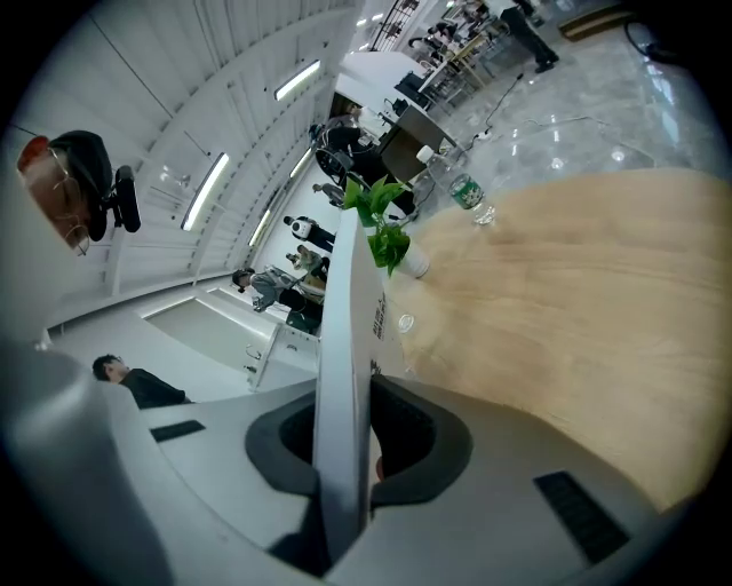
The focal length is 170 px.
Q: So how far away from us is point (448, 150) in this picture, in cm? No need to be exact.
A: About 161 centimeters.
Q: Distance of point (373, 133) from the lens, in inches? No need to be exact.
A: 141 inches, roughly.
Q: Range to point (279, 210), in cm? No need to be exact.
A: 451 centimeters or so.
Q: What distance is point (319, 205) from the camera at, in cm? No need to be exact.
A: 428 centimeters.
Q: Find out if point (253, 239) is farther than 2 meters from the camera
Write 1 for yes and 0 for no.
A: 1
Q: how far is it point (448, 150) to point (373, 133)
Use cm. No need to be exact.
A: It comes to 320 centimeters.
